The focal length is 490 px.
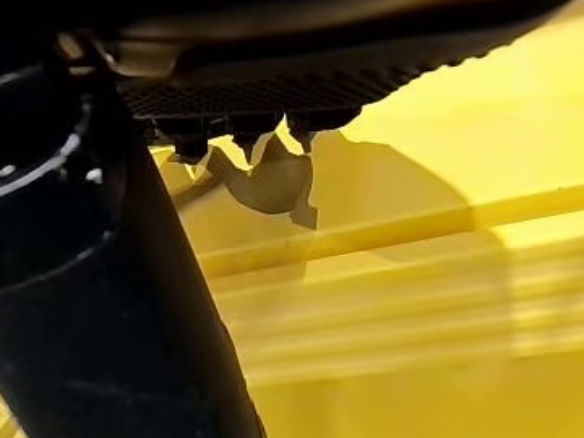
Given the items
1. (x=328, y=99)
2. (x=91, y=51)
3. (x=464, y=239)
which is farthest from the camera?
(x=464, y=239)

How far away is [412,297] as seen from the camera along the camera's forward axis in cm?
11.3

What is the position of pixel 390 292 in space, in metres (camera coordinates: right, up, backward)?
(0.021, -0.016, -0.112)

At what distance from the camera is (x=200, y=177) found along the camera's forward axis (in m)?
0.15

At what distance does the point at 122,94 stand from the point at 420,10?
40 mm

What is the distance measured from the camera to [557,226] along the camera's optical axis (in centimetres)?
10.9

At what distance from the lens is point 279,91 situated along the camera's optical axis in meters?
0.07

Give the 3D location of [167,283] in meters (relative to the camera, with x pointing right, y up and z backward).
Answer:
(-0.018, -0.009, -0.068)

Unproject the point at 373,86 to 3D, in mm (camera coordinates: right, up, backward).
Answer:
(12, 19, -76)

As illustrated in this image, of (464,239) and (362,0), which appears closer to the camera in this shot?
(362,0)

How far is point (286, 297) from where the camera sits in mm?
113

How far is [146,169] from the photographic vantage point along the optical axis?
66mm

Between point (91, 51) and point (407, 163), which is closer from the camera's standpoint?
point (91, 51)

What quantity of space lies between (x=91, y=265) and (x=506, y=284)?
0.09 m

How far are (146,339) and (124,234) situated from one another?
0.054ft

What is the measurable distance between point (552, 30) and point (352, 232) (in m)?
0.10

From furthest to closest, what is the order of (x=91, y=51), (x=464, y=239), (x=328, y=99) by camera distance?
(x=464, y=239) > (x=328, y=99) > (x=91, y=51)

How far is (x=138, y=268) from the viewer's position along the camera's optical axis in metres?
0.06

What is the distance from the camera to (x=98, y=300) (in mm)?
62

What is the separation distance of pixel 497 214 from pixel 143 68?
0.272 feet

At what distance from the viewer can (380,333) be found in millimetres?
117

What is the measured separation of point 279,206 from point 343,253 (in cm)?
2.2
